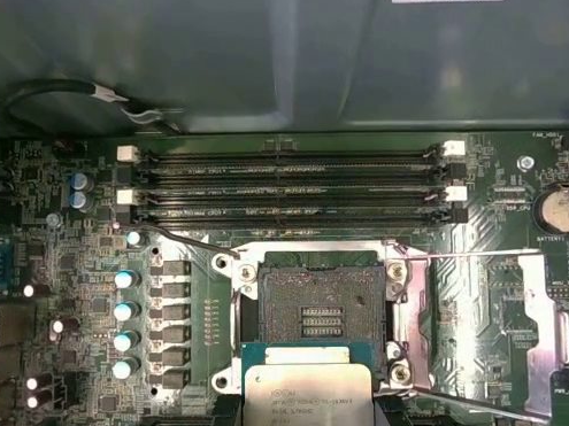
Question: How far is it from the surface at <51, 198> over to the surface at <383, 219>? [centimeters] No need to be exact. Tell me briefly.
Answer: Looks like 16 centimetres.

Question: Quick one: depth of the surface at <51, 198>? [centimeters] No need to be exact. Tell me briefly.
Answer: Approximately 22 centimetres.

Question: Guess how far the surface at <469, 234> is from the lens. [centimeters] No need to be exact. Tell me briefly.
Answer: I'd say 22 centimetres.

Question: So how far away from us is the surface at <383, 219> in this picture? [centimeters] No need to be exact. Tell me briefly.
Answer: I'd estimate 22 centimetres.

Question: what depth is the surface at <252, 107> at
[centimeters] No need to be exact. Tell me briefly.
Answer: Estimated at 20 centimetres.

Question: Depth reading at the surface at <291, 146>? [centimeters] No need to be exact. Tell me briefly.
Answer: About 22 centimetres from the camera.

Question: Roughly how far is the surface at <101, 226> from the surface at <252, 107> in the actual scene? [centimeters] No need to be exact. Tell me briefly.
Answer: It's about 9 centimetres.

